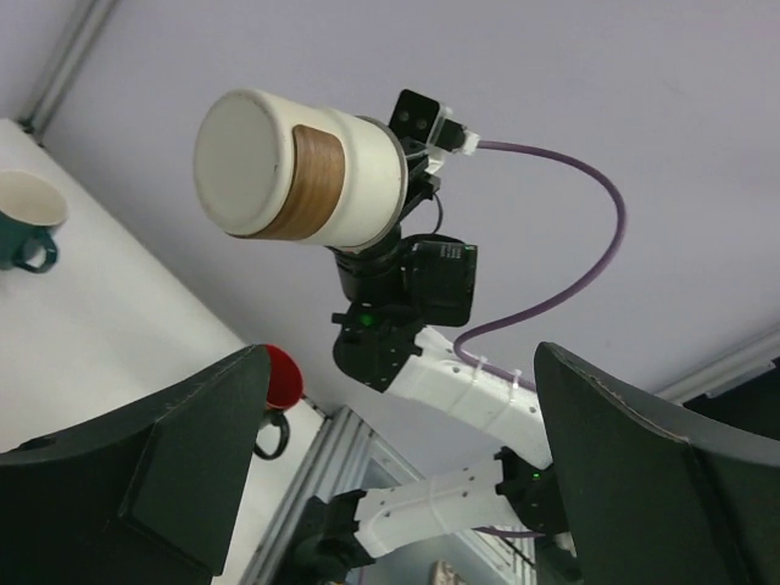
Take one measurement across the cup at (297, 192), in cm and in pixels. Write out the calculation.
True span ≈ 6.2 cm
Edge pixels: (293, 240), (307, 106)
Apparent span = √((307 − 293)² + (240 − 106)²) = 135 px
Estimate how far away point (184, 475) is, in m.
0.094
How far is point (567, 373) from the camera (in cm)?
12.0
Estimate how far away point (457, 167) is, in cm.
69.1
